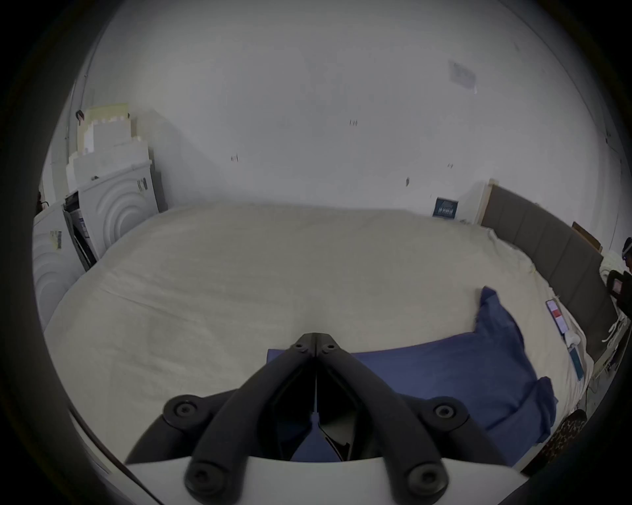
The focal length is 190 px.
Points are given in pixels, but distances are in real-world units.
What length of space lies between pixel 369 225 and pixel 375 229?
0.047 meters

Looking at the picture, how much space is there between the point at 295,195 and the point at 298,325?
2.676 ft

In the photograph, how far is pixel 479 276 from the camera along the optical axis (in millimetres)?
469

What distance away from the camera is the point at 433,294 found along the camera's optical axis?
0.411 m

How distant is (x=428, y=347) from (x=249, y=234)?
0.617m

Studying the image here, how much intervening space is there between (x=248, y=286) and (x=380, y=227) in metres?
0.566

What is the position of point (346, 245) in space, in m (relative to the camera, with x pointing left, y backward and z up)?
(-0.096, -0.595, 0.024)

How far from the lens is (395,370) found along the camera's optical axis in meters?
0.255

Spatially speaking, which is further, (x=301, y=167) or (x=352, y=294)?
(x=301, y=167)

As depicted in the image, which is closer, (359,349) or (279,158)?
(359,349)

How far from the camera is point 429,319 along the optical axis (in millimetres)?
345

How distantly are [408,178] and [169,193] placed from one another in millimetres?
1558

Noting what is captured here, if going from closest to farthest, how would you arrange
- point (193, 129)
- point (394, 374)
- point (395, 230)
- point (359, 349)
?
point (394, 374) < point (359, 349) < point (395, 230) < point (193, 129)

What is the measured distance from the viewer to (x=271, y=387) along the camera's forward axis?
0.058 m

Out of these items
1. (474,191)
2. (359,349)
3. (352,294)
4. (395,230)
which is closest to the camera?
(359,349)

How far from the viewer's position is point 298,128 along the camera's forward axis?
0.813 m

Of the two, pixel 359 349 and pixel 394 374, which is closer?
pixel 394 374

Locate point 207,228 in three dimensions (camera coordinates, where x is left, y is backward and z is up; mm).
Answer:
(432, -658, 96)

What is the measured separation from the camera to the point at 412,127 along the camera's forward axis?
0.762m

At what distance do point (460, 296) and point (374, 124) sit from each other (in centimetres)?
87.1

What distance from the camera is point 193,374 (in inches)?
8.72

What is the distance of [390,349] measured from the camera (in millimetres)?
289

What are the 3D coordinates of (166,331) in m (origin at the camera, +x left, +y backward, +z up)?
(0.304, -0.275, -0.160)
